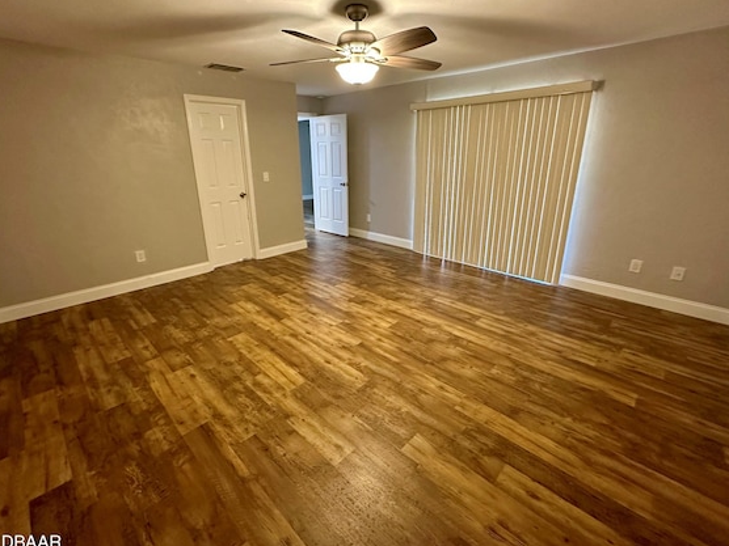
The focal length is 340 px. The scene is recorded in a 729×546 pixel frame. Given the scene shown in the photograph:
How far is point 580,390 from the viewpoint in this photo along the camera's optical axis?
2167mm

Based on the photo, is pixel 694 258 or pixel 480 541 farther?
pixel 694 258

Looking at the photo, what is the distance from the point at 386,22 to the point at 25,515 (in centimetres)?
331

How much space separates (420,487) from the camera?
1.57 m

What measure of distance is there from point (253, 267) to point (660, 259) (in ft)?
14.2

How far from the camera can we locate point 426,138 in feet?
14.4

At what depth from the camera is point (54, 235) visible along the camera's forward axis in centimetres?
310

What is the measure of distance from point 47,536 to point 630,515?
2339 mm

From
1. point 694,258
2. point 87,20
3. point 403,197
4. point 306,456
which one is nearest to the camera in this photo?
point 306,456

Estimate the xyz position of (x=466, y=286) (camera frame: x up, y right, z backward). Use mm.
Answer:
(-133, 1129, -3773)

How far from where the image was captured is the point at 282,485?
1579mm

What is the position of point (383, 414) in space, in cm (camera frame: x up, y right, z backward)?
(-81, 11, -199)

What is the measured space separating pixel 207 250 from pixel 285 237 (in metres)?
1.13

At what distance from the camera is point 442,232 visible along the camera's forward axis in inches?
181

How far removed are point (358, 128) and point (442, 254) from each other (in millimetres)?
2421

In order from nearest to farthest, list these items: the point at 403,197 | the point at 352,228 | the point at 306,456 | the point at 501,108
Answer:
the point at 306,456 → the point at 501,108 → the point at 403,197 → the point at 352,228

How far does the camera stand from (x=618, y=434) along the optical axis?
6.08 ft

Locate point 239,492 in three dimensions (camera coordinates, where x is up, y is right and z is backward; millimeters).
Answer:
(-970, -555, -1543)

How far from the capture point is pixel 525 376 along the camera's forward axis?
230 cm

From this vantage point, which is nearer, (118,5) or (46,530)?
(46,530)

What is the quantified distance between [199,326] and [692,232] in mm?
4308

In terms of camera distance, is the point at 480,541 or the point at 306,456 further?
the point at 306,456

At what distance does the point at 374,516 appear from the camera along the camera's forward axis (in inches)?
57.2
